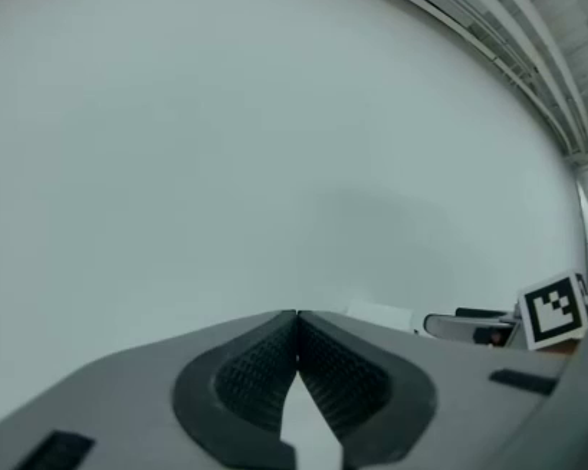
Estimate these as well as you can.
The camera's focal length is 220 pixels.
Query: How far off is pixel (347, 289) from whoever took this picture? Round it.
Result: 40 centimeters
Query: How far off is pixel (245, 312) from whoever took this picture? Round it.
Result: 34 centimeters
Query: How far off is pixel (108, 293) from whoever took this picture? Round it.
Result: 28 centimeters
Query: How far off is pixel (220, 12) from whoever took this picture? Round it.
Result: 37 centimeters
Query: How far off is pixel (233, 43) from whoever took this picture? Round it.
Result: 38 centimeters
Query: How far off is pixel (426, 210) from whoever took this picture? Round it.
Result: 49 centimeters
